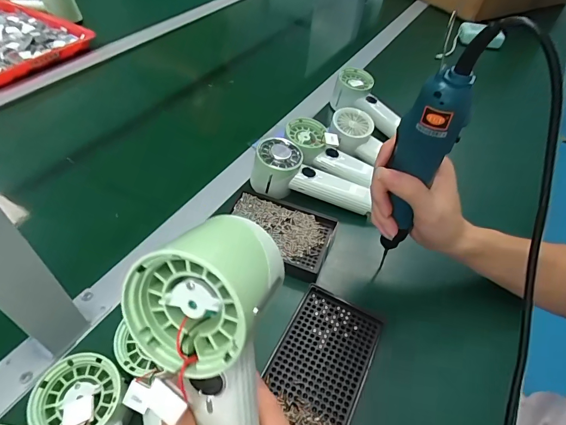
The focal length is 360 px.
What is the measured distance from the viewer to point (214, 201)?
488 millimetres

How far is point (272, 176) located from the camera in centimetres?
47.2

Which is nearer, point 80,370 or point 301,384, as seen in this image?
point 80,370

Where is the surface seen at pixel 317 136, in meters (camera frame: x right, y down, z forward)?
(0.051, -0.112, 0.531)

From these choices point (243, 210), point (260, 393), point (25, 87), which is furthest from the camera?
point (25, 87)

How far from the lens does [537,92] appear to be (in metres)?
0.831

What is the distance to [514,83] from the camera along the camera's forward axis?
0.825 metres

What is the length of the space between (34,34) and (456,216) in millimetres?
861

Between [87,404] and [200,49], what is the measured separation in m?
1.242

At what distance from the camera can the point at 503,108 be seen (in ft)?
2.812

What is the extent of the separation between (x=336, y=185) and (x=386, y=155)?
169 millimetres

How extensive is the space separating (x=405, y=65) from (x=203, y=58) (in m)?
0.820

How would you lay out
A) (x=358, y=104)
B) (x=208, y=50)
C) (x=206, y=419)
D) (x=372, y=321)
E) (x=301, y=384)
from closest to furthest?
(x=206, y=419) → (x=301, y=384) → (x=372, y=321) → (x=358, y=104) → (x=208, y=50)

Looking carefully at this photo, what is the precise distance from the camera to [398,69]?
79.2 centimetres

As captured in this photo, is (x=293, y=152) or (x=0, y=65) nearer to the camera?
(x=293, y=152)

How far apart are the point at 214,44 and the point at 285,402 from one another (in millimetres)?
1247

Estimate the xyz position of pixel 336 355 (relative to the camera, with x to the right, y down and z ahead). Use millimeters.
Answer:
(54, 142, 359)

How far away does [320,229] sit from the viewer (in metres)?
0.461

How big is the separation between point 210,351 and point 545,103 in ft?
3.249

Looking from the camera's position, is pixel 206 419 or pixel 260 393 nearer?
pixel 206 419

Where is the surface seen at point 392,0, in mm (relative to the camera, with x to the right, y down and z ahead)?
(339, -659, 1107)

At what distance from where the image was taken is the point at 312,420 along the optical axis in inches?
12.49

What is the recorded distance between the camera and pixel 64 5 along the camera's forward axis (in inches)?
30.94
